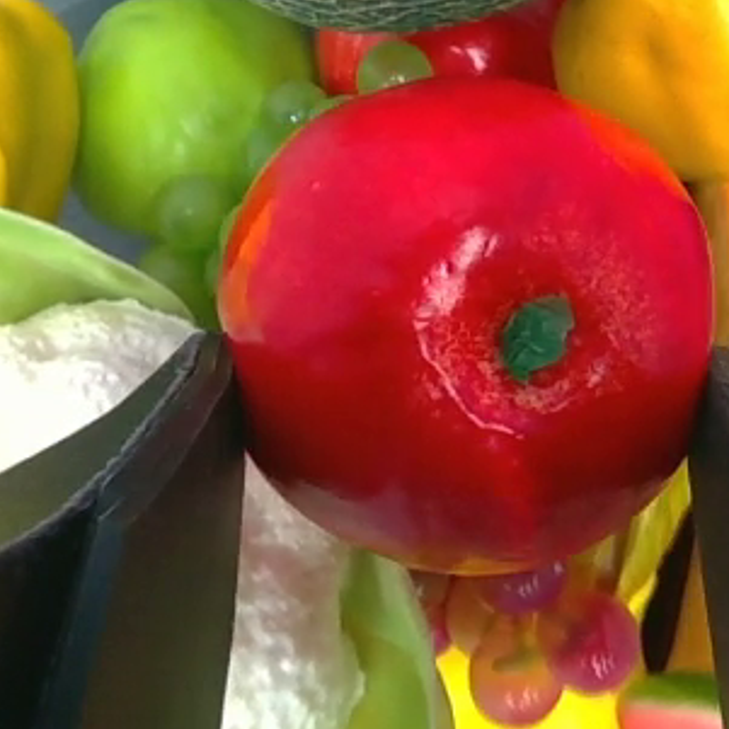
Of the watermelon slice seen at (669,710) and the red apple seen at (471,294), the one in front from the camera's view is the red apple.
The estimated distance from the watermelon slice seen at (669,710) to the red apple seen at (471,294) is 11.7 centimeters.
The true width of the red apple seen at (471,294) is 6.6 centimeters.
